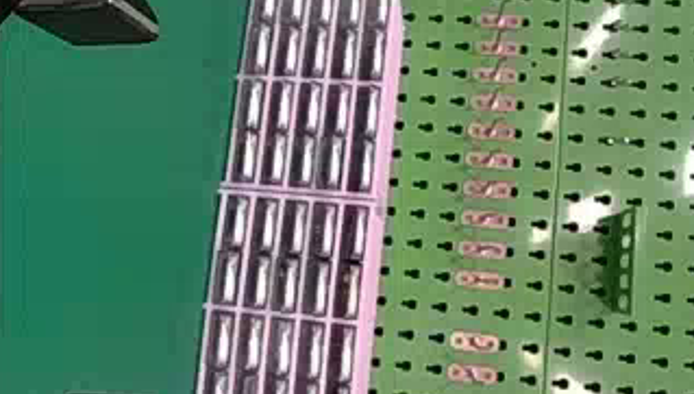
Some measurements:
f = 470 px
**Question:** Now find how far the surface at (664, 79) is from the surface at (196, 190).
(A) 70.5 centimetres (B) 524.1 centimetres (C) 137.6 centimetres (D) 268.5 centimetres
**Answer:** (A)

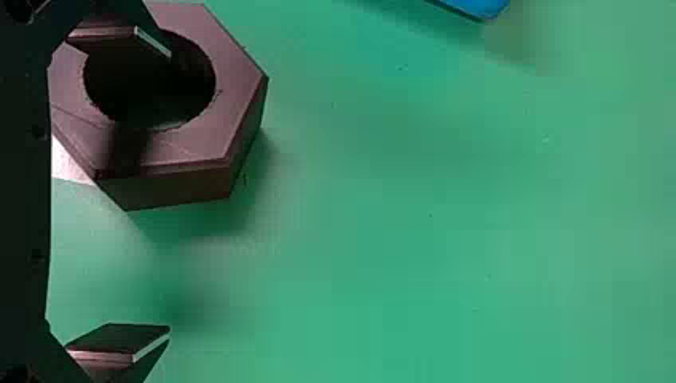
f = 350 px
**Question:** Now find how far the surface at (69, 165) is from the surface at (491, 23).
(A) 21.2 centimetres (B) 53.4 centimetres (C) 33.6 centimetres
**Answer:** (C)

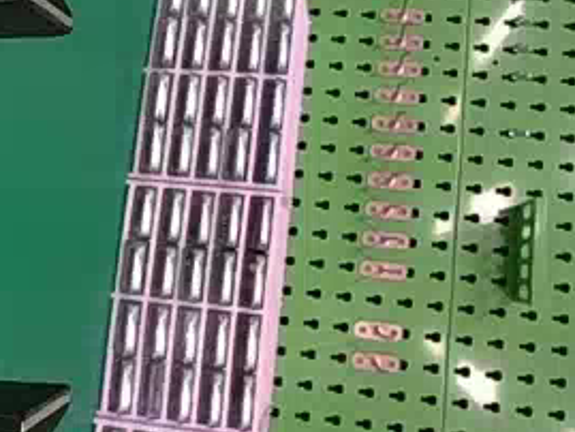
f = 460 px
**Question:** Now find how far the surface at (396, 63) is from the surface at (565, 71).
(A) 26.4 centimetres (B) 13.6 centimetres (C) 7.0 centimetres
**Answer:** (A)

